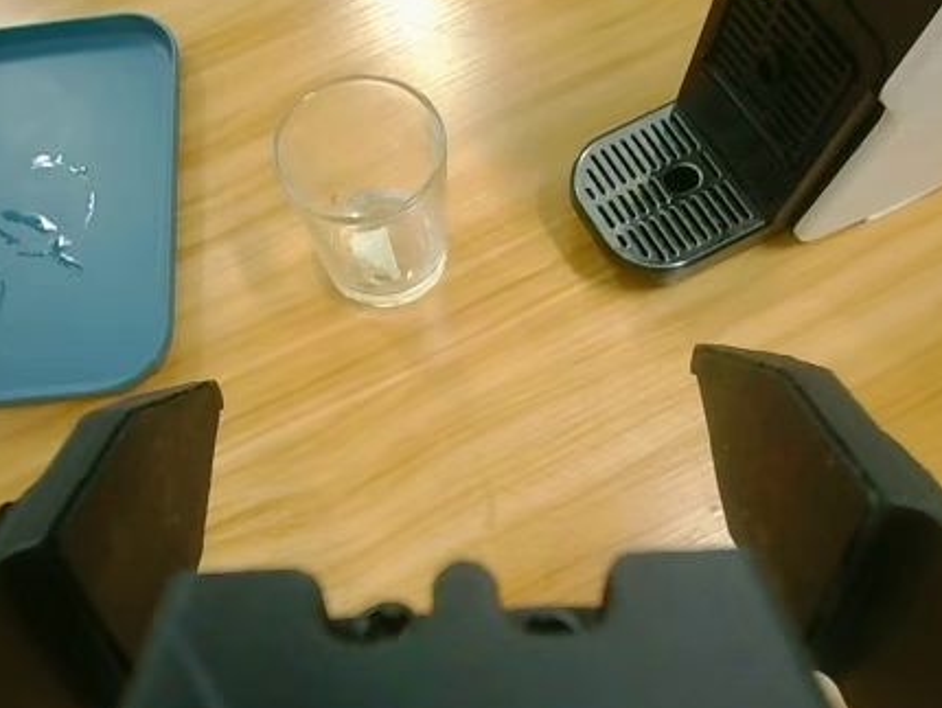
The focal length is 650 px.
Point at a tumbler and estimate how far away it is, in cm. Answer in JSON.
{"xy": [362, 193], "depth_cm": 35.4}
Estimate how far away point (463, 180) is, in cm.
35.9
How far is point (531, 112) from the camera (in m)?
0.370
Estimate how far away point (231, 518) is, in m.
0.311
